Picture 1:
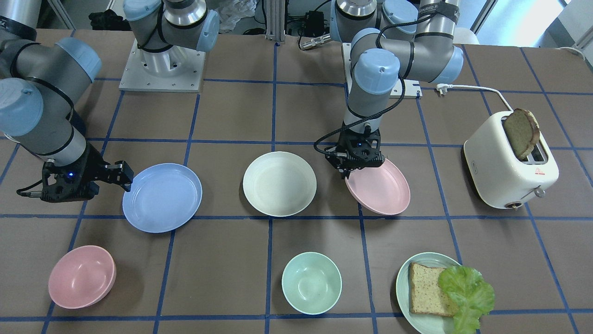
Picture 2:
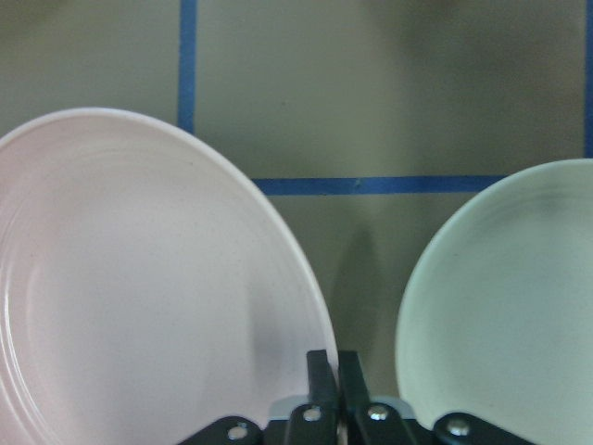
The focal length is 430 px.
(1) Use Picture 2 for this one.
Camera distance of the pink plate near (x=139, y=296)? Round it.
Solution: about 0.20 metres
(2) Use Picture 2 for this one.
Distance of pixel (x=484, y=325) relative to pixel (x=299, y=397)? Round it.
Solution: about 0.14 metres
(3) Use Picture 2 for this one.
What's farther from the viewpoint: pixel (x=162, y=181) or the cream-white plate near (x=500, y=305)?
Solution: the cream-white plate near (x=500, y=305)
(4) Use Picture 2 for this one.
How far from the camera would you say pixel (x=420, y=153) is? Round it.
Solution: about 0.24 metres
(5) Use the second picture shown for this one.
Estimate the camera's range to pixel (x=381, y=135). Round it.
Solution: about 0.24 metres
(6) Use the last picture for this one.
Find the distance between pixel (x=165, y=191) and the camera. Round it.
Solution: about 0.19 metres
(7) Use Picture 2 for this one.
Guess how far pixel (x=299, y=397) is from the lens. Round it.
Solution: about 0.13 metres
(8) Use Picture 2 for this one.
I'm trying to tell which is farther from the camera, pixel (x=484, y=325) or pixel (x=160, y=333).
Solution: pixel (x=484, y=325)
